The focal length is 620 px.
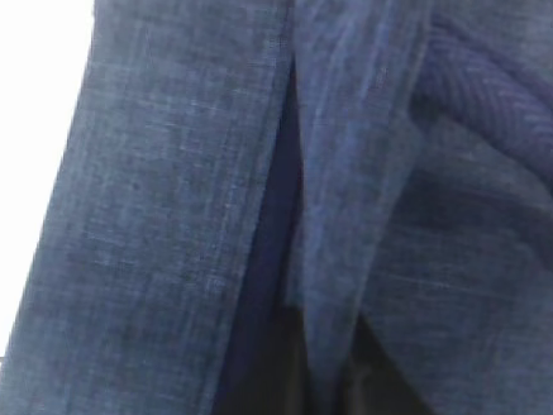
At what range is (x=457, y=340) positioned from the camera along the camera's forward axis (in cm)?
12.2

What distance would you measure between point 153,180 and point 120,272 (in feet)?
0.060

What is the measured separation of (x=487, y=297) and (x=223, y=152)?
0.200 feet

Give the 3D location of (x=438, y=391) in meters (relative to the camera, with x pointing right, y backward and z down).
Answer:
(0.031, -0.119, 0.035)

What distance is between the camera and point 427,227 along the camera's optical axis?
0.404ft

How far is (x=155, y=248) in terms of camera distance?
4.65 inches

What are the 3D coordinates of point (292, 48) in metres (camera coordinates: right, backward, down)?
(0.003, -0.118, -0.030)

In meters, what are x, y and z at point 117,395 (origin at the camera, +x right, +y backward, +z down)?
(-0.029, -0.116, 0.034)

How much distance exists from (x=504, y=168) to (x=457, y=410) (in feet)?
0.159

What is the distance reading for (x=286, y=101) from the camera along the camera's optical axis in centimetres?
11.8

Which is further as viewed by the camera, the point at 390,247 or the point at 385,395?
the point at 390,247

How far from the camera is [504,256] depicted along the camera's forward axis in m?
0.128

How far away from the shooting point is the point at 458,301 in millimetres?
123

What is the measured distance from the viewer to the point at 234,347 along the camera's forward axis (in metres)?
0.116

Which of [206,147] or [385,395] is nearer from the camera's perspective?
[385,395]

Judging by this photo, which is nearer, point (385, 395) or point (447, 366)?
point (385, 395)

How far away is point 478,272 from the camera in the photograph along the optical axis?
4.95 inches

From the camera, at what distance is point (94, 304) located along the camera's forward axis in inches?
4.62

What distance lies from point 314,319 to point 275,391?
0.86 inches

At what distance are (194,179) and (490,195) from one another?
0.196ft

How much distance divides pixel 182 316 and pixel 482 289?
0.060 meters
